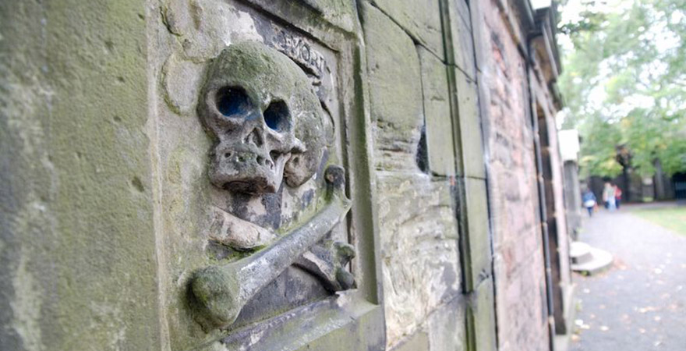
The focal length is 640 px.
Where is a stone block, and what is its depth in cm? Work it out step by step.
Pixel: (415, 249)
Edge pixels: (414, 331), (417, 174)
Span in pixels = √((417 − 414)² + (331 − 174)²) = 157 px
Real span ≈ 36.1 cm
Distance from the camera = focal length × real span / span in pixels = 640 × 36.1 / 157 = 147.2 cm
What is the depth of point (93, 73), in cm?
69.8
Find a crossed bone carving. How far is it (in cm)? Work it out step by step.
Pixel: (270, 260)
Edge pixels: (203, 310), (348, 200)
Span in pixels = √((348 − 203)² + (310 − 200)²) = 182 px
Real span ≈ 24.5 cm
Distance from the camera = focal length × real span / span in pixels = 640 × 24.5 / 182 = 86.2 cm
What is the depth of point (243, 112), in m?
0.872
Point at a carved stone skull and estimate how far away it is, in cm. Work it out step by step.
Pixel: (260, 119)
Edge pixels: (243, 43), (274, 191)
Span in pixels = √((274 − 243)² + (191 − 43)²) = 151 px
Real span ≈ 20.7 cm
Distance from the camera = focal length × real span / span in pixels = 640 × 20.7 / 151 = 87.7 cm
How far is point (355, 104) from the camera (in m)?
1.211
